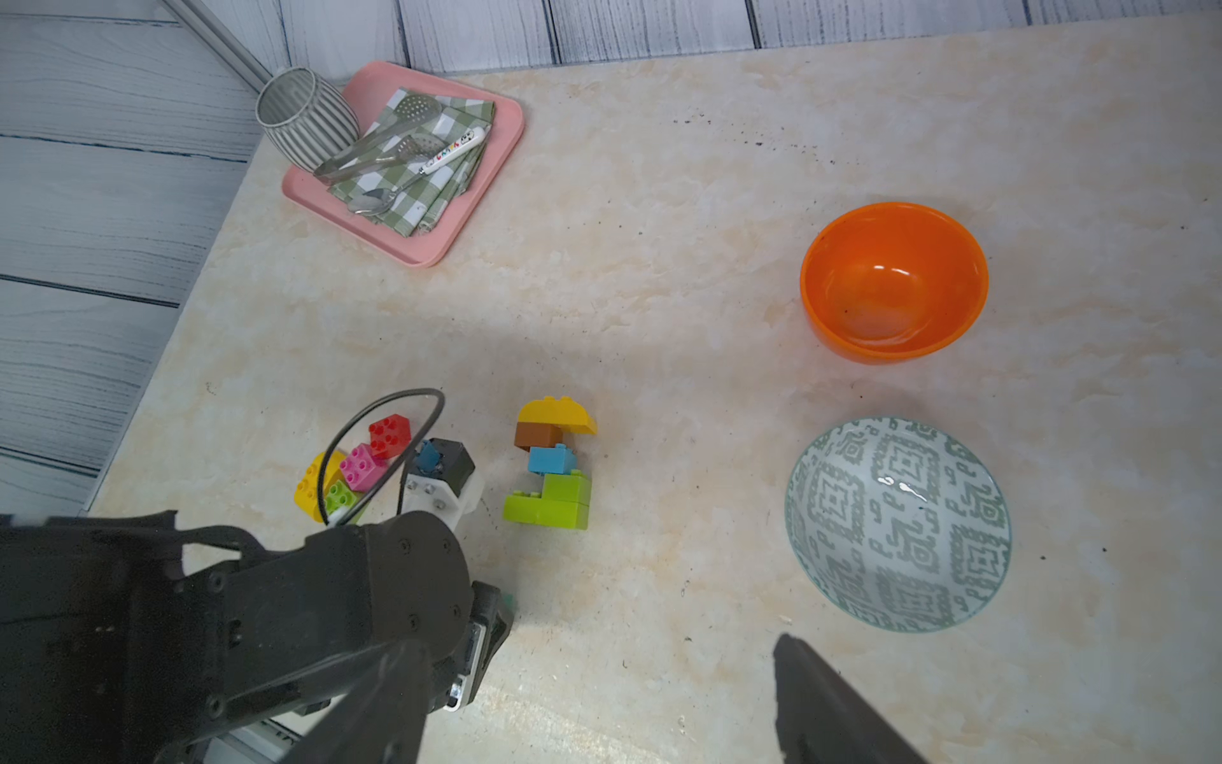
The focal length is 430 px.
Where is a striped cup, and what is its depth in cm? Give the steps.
Position in the image: (303, 118)
Edge pixels: (270, 141), (339, 92)
Span in pixels = √((339 - 270)² + (141 - 92)²) = 85 px
Physical span ≈ 9.3 cm
Depth = focal length × physical span / span in pixels = 430 × 9.3 / 85 = 47.0 cm
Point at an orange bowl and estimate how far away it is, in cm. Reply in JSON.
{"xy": [893, 284], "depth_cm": 31.5}
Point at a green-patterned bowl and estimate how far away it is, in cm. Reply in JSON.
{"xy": [898, 523], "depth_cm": 28.3}
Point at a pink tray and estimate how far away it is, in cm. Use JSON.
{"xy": [509, 125], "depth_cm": 48.5}
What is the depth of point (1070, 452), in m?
0.277
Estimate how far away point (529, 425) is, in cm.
36.1
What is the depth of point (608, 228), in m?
0.423
